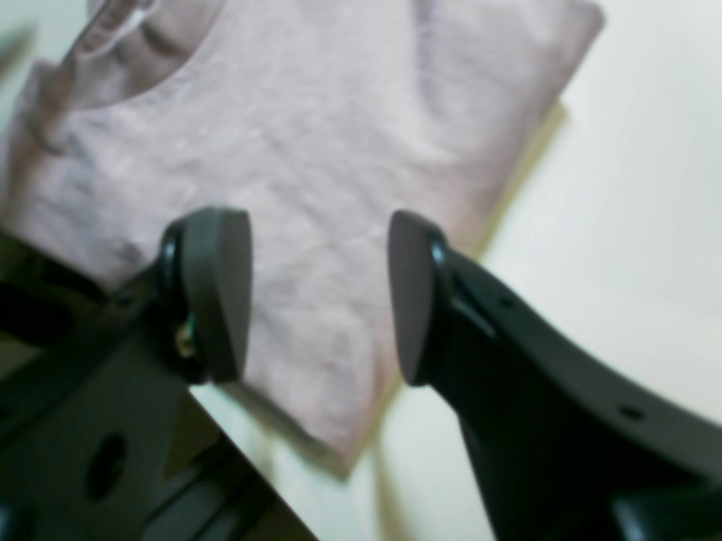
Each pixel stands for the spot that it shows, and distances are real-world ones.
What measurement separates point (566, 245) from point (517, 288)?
0.091ft

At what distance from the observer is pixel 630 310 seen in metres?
0.185

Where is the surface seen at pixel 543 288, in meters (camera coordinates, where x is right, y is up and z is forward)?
(0.078, -0.008, 0.187)

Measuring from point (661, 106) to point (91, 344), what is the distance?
23.3 cm

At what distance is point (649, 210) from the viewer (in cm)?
18.9

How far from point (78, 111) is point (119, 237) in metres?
0.078

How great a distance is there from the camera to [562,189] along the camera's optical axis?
7.52 inches

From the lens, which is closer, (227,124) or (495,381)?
(495,381)

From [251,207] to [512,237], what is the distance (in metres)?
0.120

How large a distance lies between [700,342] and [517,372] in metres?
0.161

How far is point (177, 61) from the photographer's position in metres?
0.207

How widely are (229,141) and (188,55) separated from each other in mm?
56

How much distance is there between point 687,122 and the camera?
0.192 meters

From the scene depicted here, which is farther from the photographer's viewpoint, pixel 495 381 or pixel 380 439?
pixel 380 439

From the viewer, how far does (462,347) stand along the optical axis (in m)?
0.083

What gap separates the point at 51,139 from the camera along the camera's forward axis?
0.206 meters

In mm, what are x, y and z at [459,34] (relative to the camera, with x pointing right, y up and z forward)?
(45, 110, 197)

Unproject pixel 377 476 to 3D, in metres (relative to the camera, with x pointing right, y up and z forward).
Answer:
(0.007, -0.089, 0.180)

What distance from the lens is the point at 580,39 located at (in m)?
0.196

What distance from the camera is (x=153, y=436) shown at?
0.077 m
